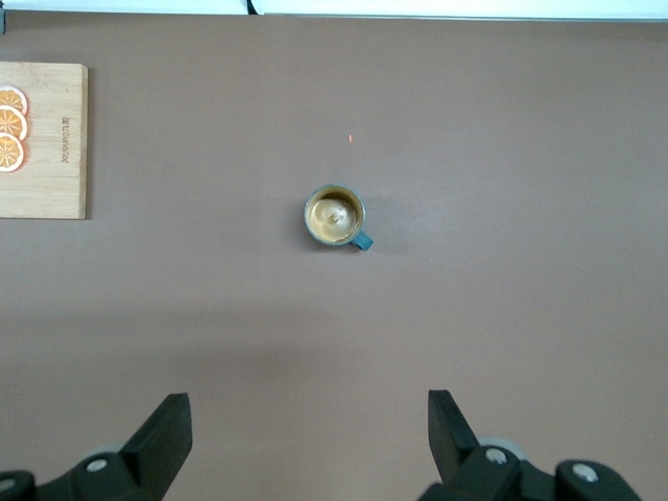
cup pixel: (334, 217)
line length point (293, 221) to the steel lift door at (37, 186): not in the image
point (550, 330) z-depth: 64.0 cm
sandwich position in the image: not found
